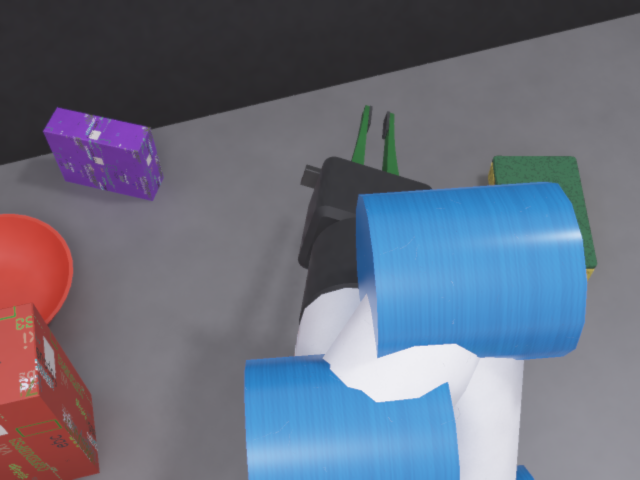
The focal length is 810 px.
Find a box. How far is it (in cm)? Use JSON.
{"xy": [105, 153], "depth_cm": 68.4}
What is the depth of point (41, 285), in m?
0.678
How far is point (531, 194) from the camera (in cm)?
34.1
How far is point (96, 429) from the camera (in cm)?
61.6
